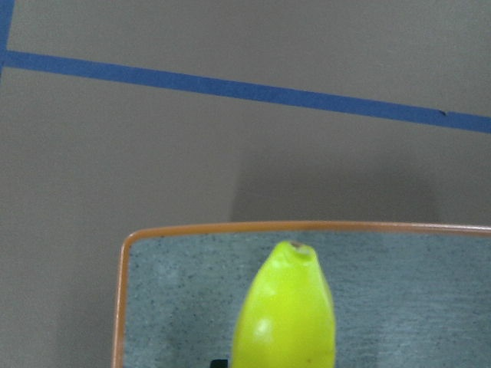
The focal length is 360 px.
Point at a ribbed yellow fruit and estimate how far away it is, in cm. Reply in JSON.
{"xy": [285, 327], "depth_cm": 12.4}
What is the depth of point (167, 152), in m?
0.212
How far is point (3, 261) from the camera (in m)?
0.206
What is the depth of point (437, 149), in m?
0.219
